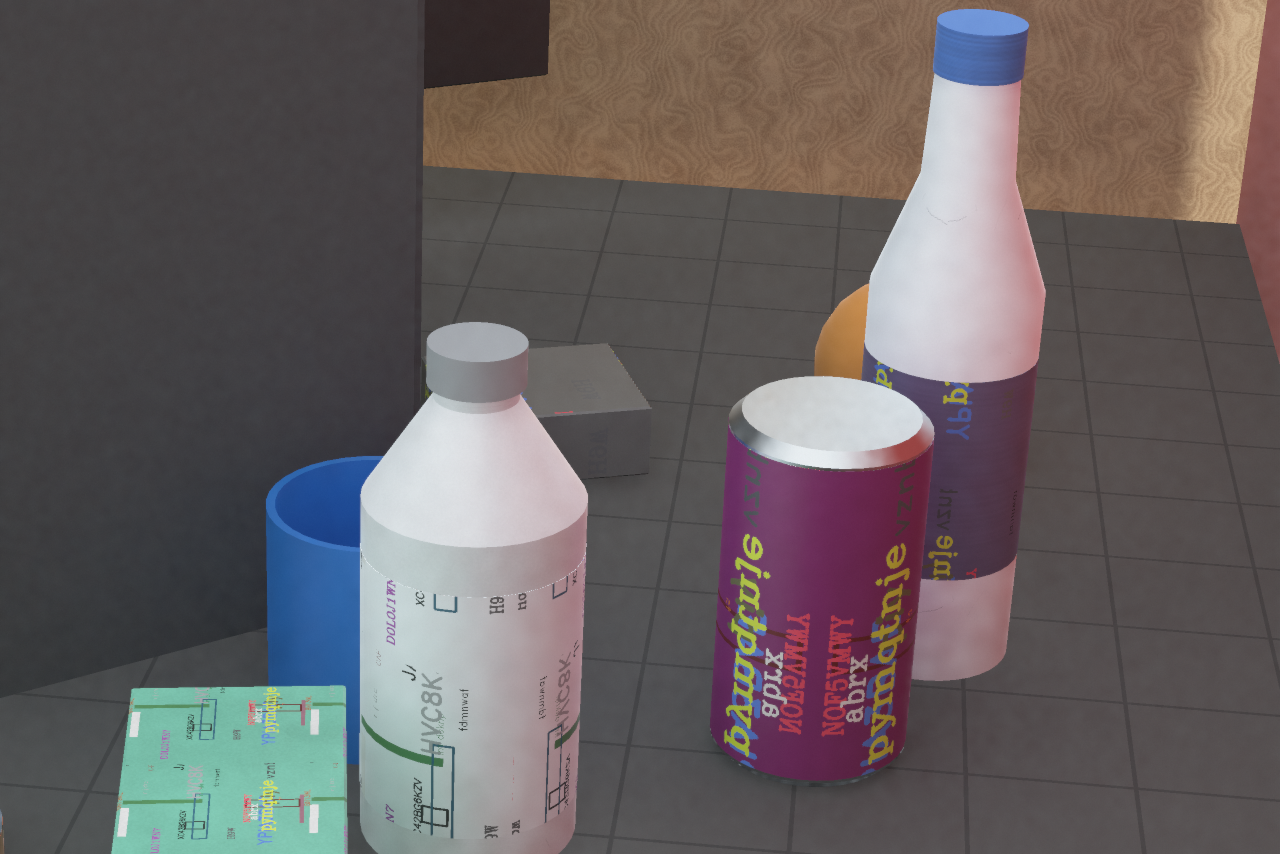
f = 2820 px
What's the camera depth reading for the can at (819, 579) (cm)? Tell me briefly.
89.2 centimeters from the camera.
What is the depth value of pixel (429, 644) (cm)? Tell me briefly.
That's 83.8 centimeters.
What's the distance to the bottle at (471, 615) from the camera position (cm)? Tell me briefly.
Its depth is about 83.2 centimeters.
